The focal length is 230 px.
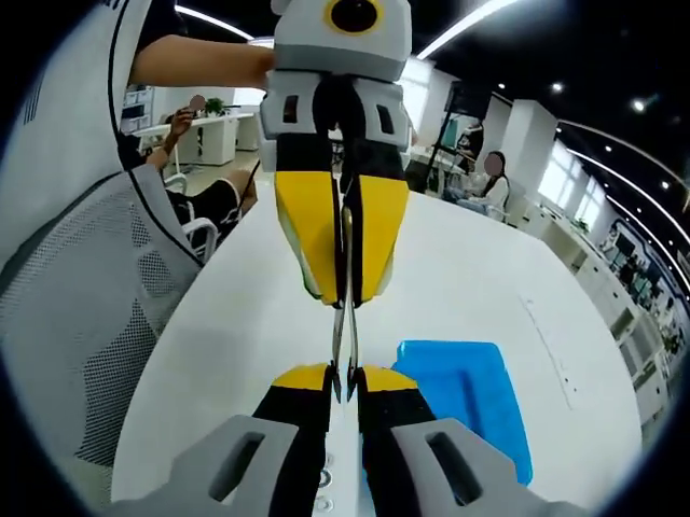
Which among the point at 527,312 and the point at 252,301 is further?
the point at 527,312

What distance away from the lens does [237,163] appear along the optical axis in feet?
9.49

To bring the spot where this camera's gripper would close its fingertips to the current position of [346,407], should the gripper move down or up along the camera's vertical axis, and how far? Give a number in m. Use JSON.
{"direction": "down", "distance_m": 0.068}

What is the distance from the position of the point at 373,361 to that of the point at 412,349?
0.05 m

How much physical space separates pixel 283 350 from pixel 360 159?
0.19 m

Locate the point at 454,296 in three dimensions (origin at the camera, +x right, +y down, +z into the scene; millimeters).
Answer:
(173, 53, 338)

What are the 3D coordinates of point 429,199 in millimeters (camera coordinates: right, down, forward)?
(283, -220, 728)

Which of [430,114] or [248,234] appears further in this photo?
[430,114]

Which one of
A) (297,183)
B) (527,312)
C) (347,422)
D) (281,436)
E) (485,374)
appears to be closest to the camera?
(281,436)

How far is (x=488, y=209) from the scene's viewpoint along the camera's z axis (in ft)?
5.99

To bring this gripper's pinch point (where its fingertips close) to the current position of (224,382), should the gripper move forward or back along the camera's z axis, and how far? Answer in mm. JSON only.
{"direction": "forward", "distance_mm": 39}

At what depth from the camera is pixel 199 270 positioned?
0.878 ft

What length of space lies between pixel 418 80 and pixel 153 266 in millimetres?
4503

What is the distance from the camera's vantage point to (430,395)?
0.642 ft

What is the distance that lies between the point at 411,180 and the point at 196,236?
2.00m

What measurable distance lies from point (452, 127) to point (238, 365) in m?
2.02

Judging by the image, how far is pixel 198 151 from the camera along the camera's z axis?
2.62 m

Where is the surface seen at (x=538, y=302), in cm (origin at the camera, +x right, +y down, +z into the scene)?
(43.8, 8.8, 38.1)

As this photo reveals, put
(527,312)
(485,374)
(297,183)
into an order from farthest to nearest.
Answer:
(527,312) > (485,374) > (297,183)

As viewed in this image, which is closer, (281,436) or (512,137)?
(281,436)

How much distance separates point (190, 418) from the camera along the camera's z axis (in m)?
0.12

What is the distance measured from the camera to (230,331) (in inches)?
8.20

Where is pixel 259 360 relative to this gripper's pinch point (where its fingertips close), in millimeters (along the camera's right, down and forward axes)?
(-88, 31, 68)

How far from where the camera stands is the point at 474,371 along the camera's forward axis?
210 millimetres

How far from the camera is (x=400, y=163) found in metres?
0.09

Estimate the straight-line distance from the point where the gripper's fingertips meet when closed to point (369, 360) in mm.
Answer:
106

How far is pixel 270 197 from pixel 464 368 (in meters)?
0.48
